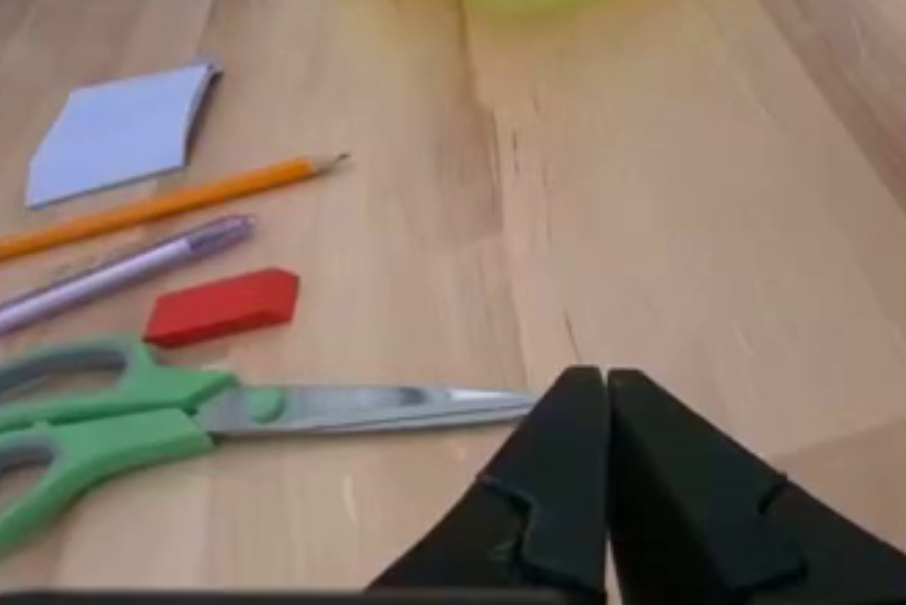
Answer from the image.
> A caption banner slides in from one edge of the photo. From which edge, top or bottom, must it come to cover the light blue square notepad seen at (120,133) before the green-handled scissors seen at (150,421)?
top
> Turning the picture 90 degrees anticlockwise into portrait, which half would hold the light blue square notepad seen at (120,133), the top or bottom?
bottom
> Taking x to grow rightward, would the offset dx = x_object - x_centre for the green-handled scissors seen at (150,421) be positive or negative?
negative
